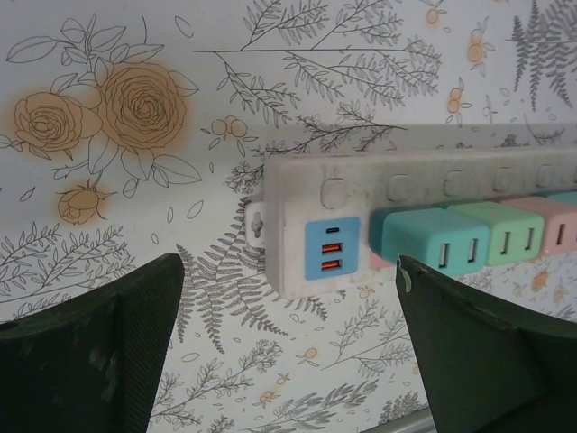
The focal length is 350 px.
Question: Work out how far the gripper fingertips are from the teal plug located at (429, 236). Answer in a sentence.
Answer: From the end effector fingertips to the teal plug located at (429, 236) it is 0.067 m.

